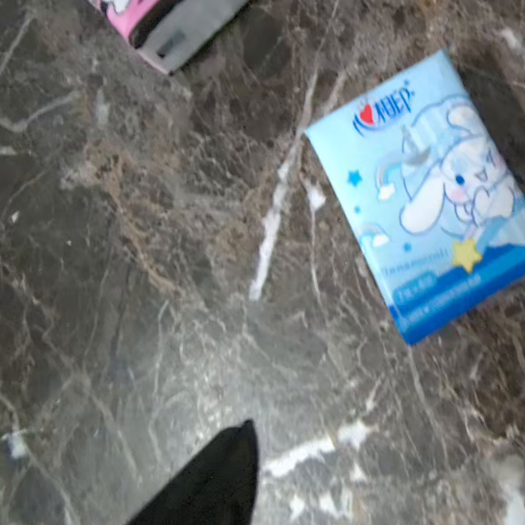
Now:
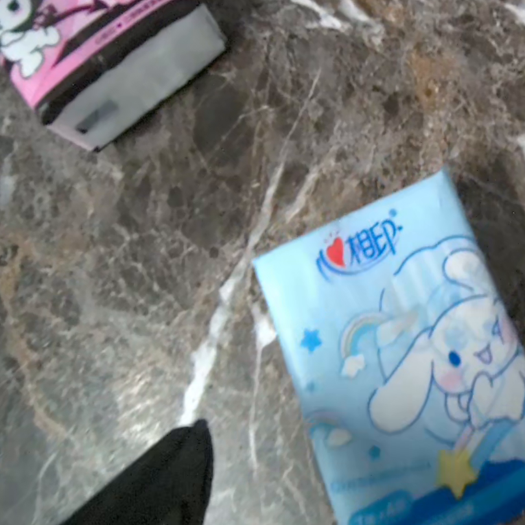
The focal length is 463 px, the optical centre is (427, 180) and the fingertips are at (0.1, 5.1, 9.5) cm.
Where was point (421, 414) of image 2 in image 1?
[438, 219]
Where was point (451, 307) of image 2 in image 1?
[454, 145]
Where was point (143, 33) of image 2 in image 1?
out of view
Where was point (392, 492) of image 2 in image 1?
[421, 272]
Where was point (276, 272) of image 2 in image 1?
[323, 134]
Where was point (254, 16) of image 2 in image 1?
out of view
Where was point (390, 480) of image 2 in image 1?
[419, 265]
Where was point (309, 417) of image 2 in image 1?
[358, 230]
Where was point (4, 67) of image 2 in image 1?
[101, 8]
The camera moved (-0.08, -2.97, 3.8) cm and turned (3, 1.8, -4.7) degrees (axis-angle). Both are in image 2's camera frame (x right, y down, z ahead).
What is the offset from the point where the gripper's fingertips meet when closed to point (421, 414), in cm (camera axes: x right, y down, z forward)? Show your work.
Same point in image 1: (438, 219)
Lens distortion: small
Corrected for the turn = (438, 219) rotated by (-3, -1.8, 4.7) degrees = (419, 244)
Parallax in y = 244 − 414 = -170 px
Pixels from centre = 244 − 180 = 64 px
Depth = (focal length × move down − pixels from centre × move ahead) / parallax = (463 × (-2.97) − 64 × 3.8) / (-170) = (-1375.11 − 243.2) / (-170) = -1618.31 / (-170) = 9.5 cm
Right of the camera ≈ -0.1 cm
Down from the camera ≈ 4.5 cm
Offset = (right, down, depth) − fingertips = (-0.1, 4.5, 9.5) − (0.1, 5.1, 9.5) = (-0.2, -0.6, 0.0) cm
If I closed now, would that point be between the fingertips? yes
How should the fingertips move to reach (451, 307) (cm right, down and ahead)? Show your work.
Same point in image 1: (454, 145)
Lens distortion: small
Corrected for the turn = (454, 145) rotated by (-3, -1.8, 4.7) degrees = (441, 171)
Parallax in y = 171 − 307 = -136 px
Pixels from centre = 171 − 180 = -9 px
Depth = (focal length × move down − pixels from centre × move ahead) / parallax = (463 × (-2.97) − (-9) × 3.8) / (-136) = (-1375.11 − (-34.2)) / (-136) = -1340.91 / (-136) = 9.9 cm
Right of the camera ≈ 0.5 cm
Down from the camera ≈ 2.5 cm
Offset = (right, down, depth) − fingertips = (0.5, 2.5, 9.9) − (0.1, 5.1, 9.5) = (0.4, -2.6, 0.4) cm
If I closed now, would that point be between the fingertips? no
